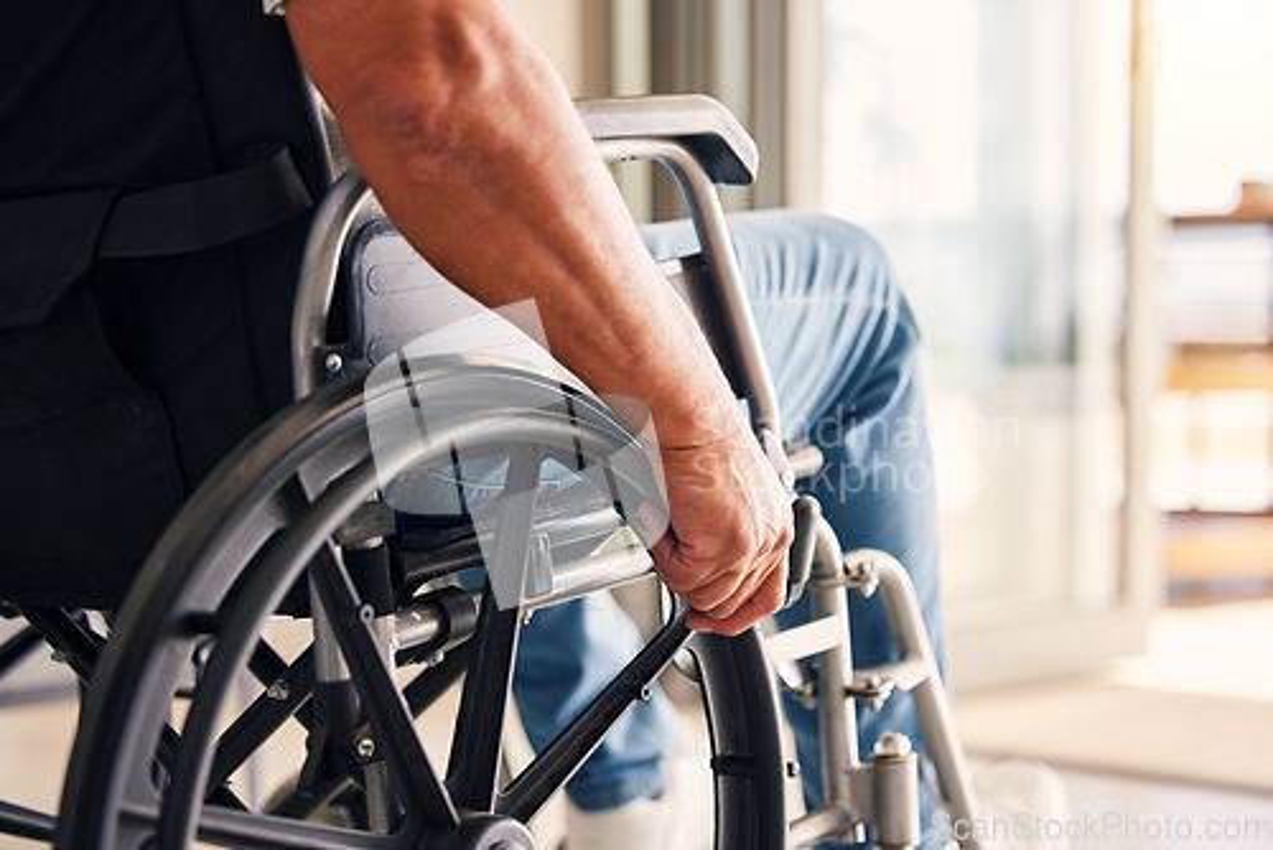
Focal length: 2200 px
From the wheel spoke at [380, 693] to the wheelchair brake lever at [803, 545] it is 350 mm.
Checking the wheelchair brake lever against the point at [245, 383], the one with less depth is the point at [245, 383].
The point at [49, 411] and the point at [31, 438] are 23 mm apart.
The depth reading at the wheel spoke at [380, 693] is 1106 mm.
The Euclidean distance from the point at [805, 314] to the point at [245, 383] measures 499 mm.
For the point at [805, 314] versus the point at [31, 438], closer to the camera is the point at [31, 438].
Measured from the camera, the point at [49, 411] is 1171 mm away.
